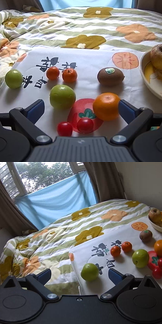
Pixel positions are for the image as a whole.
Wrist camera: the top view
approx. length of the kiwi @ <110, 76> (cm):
6.5
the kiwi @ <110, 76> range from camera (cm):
29.3
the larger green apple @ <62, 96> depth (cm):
25.3
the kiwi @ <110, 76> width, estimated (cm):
4.5
